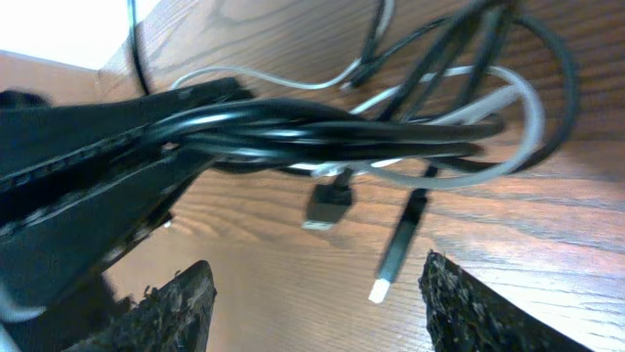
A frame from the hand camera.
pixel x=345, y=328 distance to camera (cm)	23.1
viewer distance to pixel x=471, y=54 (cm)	17.7
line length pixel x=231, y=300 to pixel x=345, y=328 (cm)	14.9
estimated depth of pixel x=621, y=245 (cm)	13.3
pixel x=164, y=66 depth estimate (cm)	46.5
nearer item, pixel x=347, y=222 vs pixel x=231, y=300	pixel x=347, y=222
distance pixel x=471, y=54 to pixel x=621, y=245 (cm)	11.5
